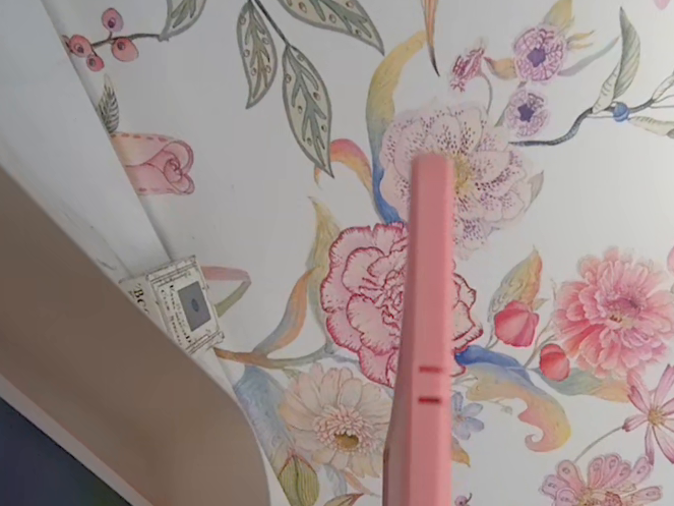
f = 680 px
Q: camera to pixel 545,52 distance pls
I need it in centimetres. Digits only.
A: 50.3
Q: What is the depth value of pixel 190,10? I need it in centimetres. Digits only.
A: 51.7
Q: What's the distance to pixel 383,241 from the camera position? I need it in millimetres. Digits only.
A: 566
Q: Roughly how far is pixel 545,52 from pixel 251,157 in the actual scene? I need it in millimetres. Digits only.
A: 230
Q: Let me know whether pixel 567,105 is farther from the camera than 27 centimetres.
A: yes
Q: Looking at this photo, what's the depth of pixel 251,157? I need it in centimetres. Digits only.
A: 55.1
